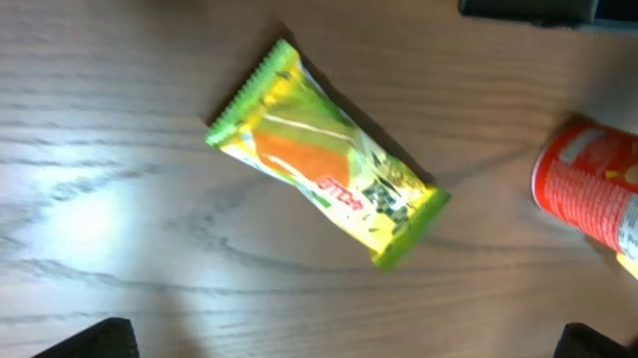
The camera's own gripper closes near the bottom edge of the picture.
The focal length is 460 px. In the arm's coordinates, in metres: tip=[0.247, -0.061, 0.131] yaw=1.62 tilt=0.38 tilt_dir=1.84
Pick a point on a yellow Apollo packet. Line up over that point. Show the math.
Yellow Apollo packet: at (284, 129)
Spot straight below the gripper: (236, 158)
Gap right in the picture: about 0.022 m
Gap up in the picture: about 0.013 m
Picture right, in the arm's axes = (cos(yaw), sin(yaw)) = (cos(1.62), sin(1.62)) = (-0.049, 0.999)
Picture up, in the arm's axes = (-sin(yaw), cos(yaw)) = (-0.999, -0.049)
Move = gap right * picture right + gap up * picture up = 0.022 * (-0.049, 0.999) + 0.013 * (-0.999, -0.049) = (-0.014, 0.021) m
Goal = tip + move = (0.247, -0.061) + (-0.014, 0.021) = (0.233, -0.040) m
Distance to move = sqrt((-0.014)^2 + 0.021^2) = 0.025 m
Already lined up (within 0.02 m)? 0.025 >= 0.02, so no
